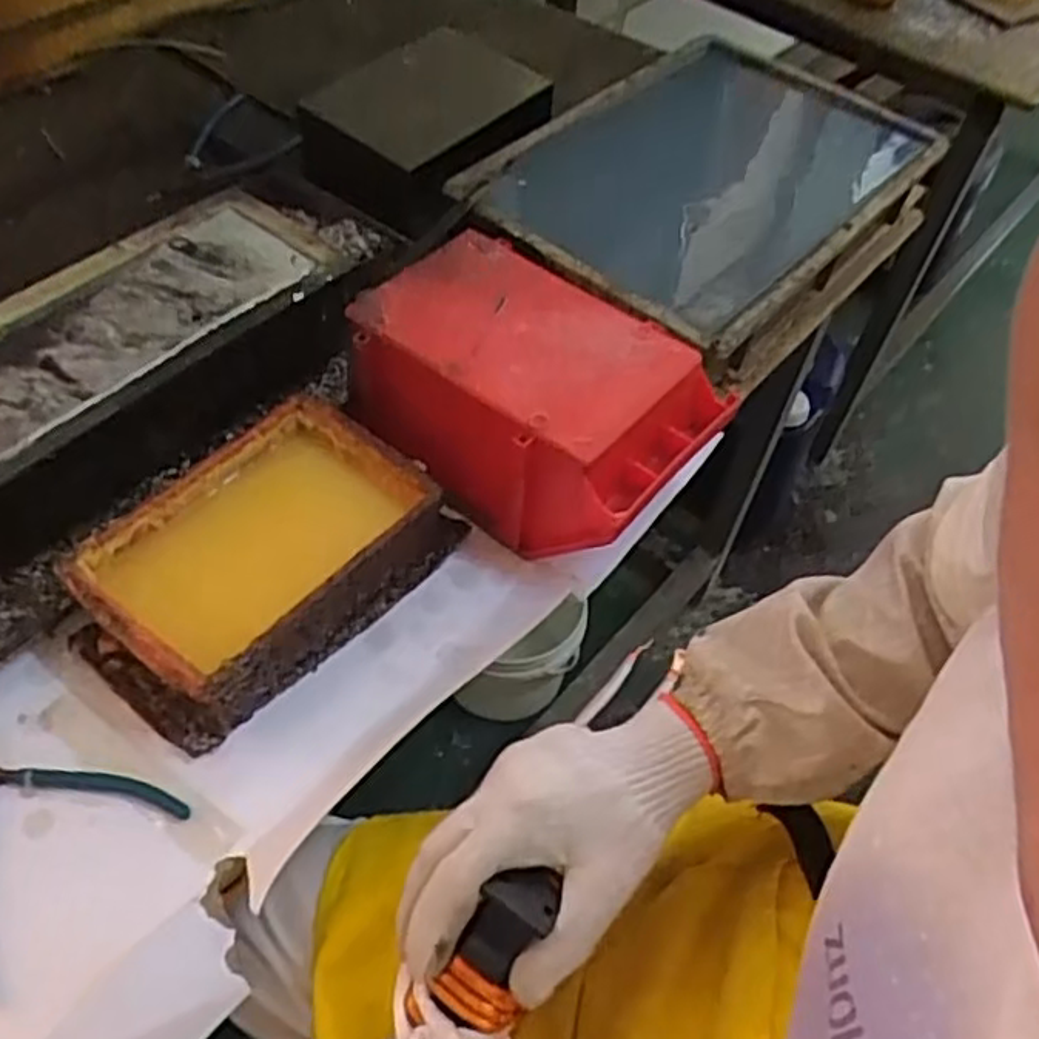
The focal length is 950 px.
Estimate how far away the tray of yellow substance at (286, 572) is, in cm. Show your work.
Opposite edges: (104, 679), (396, 450)
Actual size ≈ 23.4 cm
Size in the image = √((396 - 104)² + (679 - 450)²) = 371 px
Distance = focal length · actual size / size in the image = 950 · 23.4 / 371 = 59.9 cm
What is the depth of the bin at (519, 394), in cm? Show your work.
Opposite edges: (395, 275), (651, 501)
Actual size ≈ 23.6 cm
Size in the image = √((651 - 395)² + (501 - 275)²) = 341 px
Distance = focal length · actual size / size in the image = 950 · 23.6 / 341 = 65.7 cm
